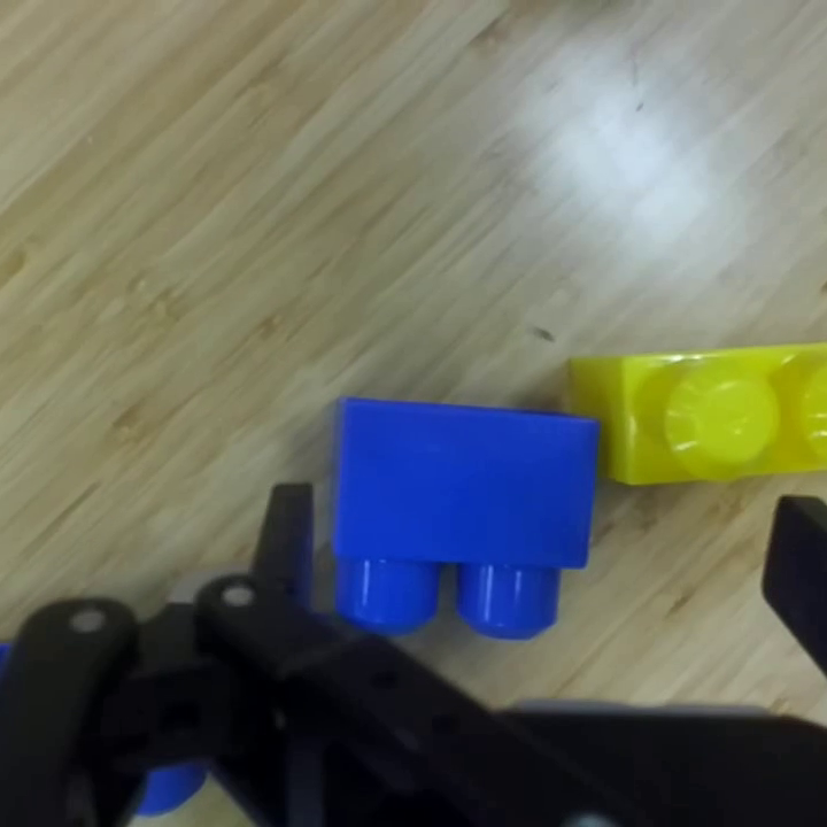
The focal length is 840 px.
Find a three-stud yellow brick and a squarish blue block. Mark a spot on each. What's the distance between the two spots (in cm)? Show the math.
Three-stud yellow brick: at (809, 396), depth ≈ 18.9 cm
Squarish blue block: at (468, 488), depth ≈ 20.4 cm
Difference across the image ≈ 7.8 cm
Depth difference = 20.4 - 18.9 = 1.5 cm
Straight-line distance = sqrt(difference across the image^2 + depth difference^2) = sqrt(7.8^2 + 1.5^2) = 7.9 cm
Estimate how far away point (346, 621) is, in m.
0.212
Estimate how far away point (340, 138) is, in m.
0.225
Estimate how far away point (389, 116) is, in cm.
22.6
